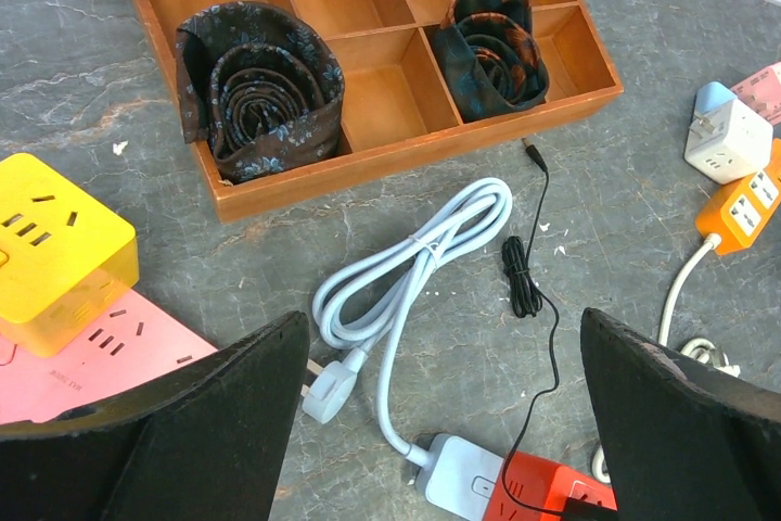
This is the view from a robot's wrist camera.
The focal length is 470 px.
<question>If the yellow cube at (60, 246) should be pushed away from the orange socket strip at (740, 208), do the fingers go on its left or right side in the camera image?</question>
<answer>right</answer>
<question>Want the pink triangular socket block at (136, 344) closer to the image centre? Push it from which side, right or left?</question>
<answer>left</answer>
<question>Scanning the photo from top to bottom, which of the orange socket strip or the pink triangular socket block at (136, 344) would you reach first?</question>
<answer>the orange socket strip</answer>
<question>In a coordinate system for this image where y increases upward, would the orange socket strip get a lower y value than the pink triangular socket block at (136, 344)?</question>
<answer>no</answer>
<question>Camera's view: is rightward or leftward the way to push the yellow cube at (60, 246) so it ends up touching the orange socket strip?</question>
<answer>rightward</answer>
<question>Which side of the photo is the pink triangular socket block at (136, 344) not on, right or left?</question>
<answer>right</answer>
